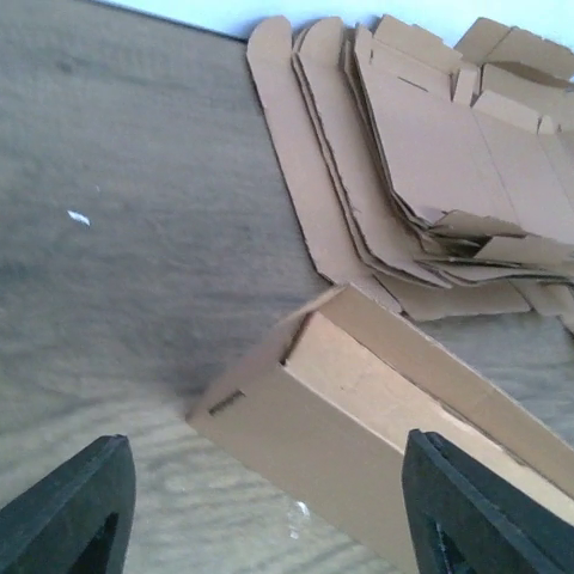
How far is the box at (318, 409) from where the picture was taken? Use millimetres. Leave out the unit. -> 182
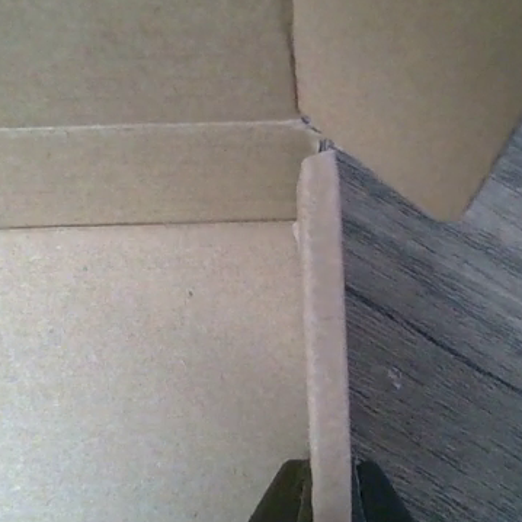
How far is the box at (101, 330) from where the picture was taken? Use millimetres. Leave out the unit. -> 108
